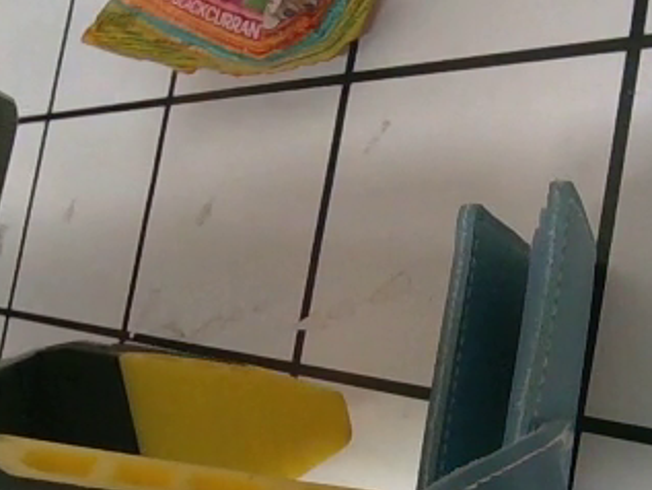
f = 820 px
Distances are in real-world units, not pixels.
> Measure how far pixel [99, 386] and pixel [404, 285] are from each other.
Approx. 0.09 m.
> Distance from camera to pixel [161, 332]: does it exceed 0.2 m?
Yes.
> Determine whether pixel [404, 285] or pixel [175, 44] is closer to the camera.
Pixel [404, 285].
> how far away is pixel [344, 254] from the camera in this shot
Approx. 0.27 m.
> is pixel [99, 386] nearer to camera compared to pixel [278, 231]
Yes.
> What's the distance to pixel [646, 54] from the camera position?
Approx. 0.21 m.
